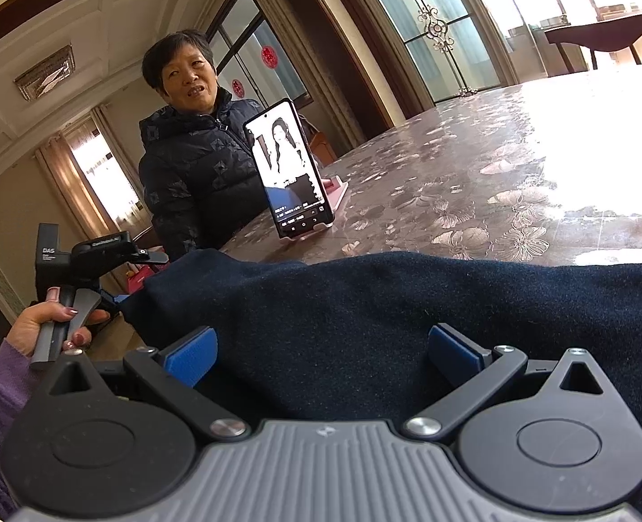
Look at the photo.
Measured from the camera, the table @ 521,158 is 0.29 meters away.
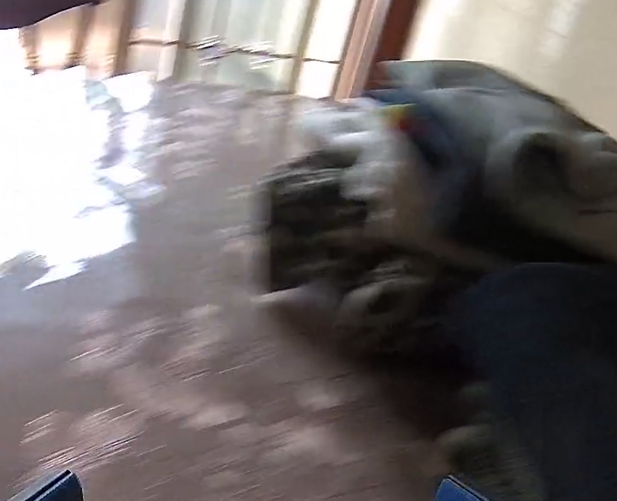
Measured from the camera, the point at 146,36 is 2.14 meters away.
